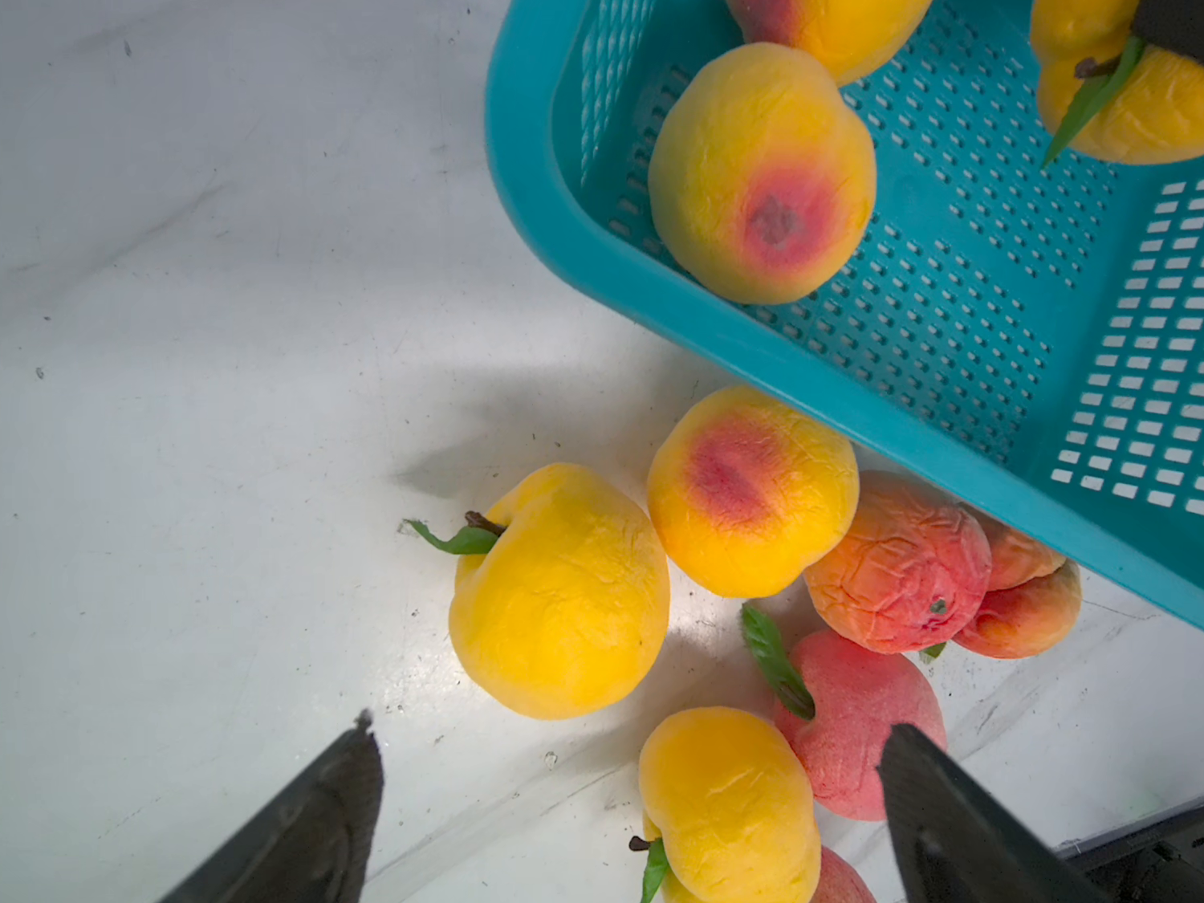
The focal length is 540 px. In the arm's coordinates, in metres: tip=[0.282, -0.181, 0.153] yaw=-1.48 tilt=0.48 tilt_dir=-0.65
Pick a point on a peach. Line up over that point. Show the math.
Peach: pixel (762, 177)
Going straight down, the gripper lands at: (539, 605)
Error right in the picture ≈ 0.070 m
Error up in the picture ≈ 0.115 m
Picture right, in the arm's axes = (cos(yaw), sin(yaw)) = (cos(-1.48), sin(-1.48)) = (0.091, -0.996)
Picture up, in the arm's axes = (-sin(yaw), cos(yaw)) = (0.996, 0.091)
Move = error right · picture right + error up · picture up = 0.070 · (0.091, -0.996) + 0.115 · (0.996, 0.091) = (0.121, -0.059) m
New position = tip + move = (0.282, -0.181) + (0.121, -0.059) = (0.403, -0.240) m
Distance to move = √(0.121² + (-0.059)²) = 0.135 m
Lined up before the move (within 0.02 m)? 0.135 ≥ 0.02, so no
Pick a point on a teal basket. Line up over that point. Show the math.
Teal basket: pixel (1083, 335)
Going straight down, the gripper lands at: (539, 605)
Error right in the picture ≈ 0.315 m
Error up in the picture ≈ 0.079 m
Picture right, in the arm's axes = (cos(yaw), sin(yaw)) = (cos(-1.48), sin(-1.48)) = (0.091, -0.996)
Picture up, in the arm's axes = (-sin(yaw), cos(yaw)) = (0.996, 0.091)
Move = error right · picture right + error up · picture up = 0.315 · (0.091, -0.996) + 0.079 · (0.996, 0.091) = (0.107, -0.307) m
New position = tip + move = (0.282, -0.181) + (0.107, -0.307) = (0.389, -0.488) m
Distance to move = √(0.107² + (-0.307)²) = 0.325 m
Lined up before the move (within 0.02 m)? 0.325 ≥ 0.02, so no
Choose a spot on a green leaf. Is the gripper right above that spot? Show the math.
Green leaf: pixel (762, 636)
Going straight down, the gripper lands at: (539, 605)
Error right in the picture ≈ 0.119 m
Error up in the picture ≈ -0.056 m
Picture right, in the arm's axes = (cos(yaw), sin(yaw)) = (cos(-1.48), sin(-1.48)) = (0.091, -0.996)
Picture up, in the arm's axes = (-sin(yaw), cos(yaw)) = (0.996, 0.091)
Move = error right · picture right + error up · picture up = 0.119 · (0.091, -0.996) + (-0.056) · (0.996, 0.091) = (-0.045, -0.124) m
New position = tip + move = (0.282, -0.181) + (-0.045, -0.124) = (0.237, -0.305) m
Distance to move = √((-0.045)² + (-0.124)²) = 0.132 m
Lined up (within 0.02 m)? 0.132 ≥ 0.02, so no
